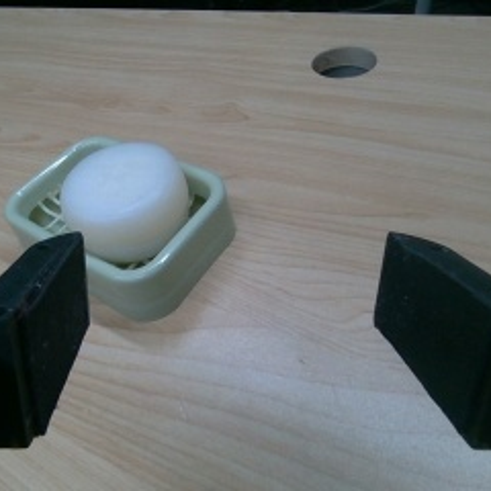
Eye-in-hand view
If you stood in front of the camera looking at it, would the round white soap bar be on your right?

Yes

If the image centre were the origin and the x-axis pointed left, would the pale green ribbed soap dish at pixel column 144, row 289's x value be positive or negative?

Positive

